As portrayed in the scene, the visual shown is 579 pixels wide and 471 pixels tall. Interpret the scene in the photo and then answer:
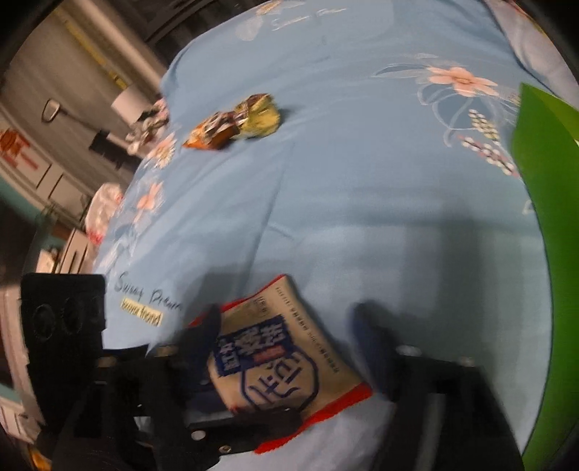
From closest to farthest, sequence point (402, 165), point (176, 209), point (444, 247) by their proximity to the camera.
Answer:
point (444, 247) → point (402, 165) → point (176, 209)

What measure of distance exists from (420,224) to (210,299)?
162mm

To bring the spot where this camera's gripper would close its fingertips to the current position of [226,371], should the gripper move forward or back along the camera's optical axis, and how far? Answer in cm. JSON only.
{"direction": "back", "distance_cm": 2.0}

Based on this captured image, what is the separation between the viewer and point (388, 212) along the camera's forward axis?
5.40 inches

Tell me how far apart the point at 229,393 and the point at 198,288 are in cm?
10.0

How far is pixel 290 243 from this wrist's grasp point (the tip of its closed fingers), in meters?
0.050

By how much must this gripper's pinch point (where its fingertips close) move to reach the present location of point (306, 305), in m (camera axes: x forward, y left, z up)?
(0.003, -0.011, 0.001)

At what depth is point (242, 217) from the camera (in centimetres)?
19.6

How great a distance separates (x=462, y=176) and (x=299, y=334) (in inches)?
6.23

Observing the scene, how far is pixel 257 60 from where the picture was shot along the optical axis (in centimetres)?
37.0

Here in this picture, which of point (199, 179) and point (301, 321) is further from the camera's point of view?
point (199, 179)

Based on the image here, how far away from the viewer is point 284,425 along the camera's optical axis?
7.6 centimetres

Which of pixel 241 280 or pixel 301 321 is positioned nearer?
pixel 301 321

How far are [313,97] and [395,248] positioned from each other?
0.803ft

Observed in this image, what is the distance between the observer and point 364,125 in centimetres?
18.8

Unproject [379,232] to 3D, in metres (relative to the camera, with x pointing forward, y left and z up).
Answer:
(0.134, -0.058, 0.010)

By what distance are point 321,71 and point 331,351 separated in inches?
15.64

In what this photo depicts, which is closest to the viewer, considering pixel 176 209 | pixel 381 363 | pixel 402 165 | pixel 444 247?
pixel 381 363

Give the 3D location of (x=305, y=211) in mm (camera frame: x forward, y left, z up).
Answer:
(168, -13, 27)

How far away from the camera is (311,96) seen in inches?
10.16

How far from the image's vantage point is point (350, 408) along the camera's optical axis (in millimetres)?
92

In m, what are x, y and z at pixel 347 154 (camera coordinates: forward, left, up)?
(0.179, -0.053, 0.082)

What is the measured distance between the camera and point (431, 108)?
0.533 feet

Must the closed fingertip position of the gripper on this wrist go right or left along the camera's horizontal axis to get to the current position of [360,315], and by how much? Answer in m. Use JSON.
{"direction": "right", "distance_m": 0.035}

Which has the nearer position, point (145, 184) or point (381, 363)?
point (381, 363)

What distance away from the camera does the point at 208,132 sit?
0.256m

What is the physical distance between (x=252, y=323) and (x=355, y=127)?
19.7 centimetres
